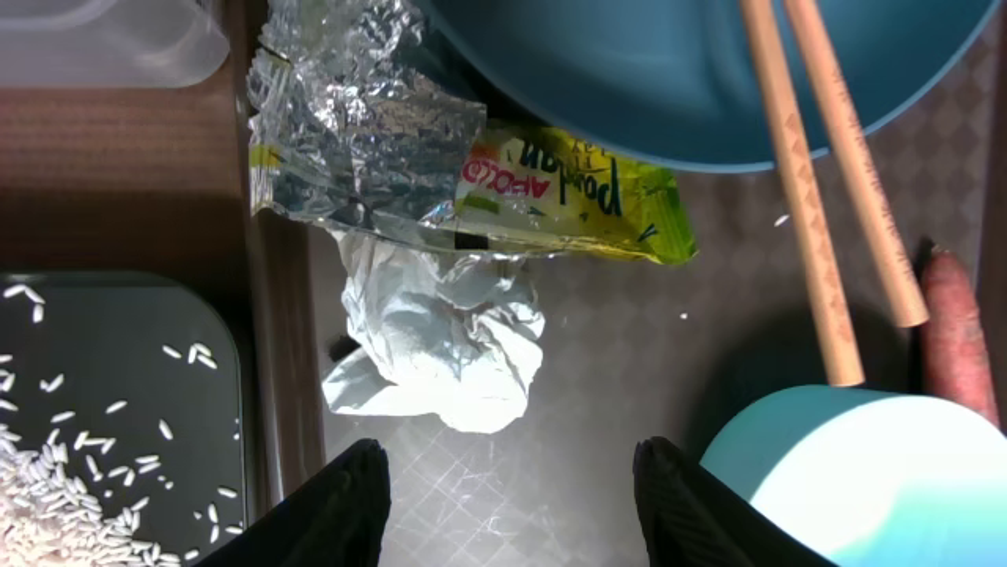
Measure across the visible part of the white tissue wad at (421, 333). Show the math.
True size ~ 5.9 cm
Opposite edges: (346, 323), (541, 351)
Apparent size = sqrt((541 - 346)**2 + (351 - 323)**2) = 197 px
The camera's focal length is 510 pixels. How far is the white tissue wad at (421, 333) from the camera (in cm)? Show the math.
Depth = focal length * true size / apparent size = 510 * 5.9 / 197 = 15.3 cm
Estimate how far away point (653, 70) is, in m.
0.178
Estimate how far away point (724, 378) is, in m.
0.202
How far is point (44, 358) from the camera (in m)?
0.160
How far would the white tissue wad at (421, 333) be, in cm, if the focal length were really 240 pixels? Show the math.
Depth = focal length * true size / apparent size = 240 * 5.9 / 197 = 7.2 cm
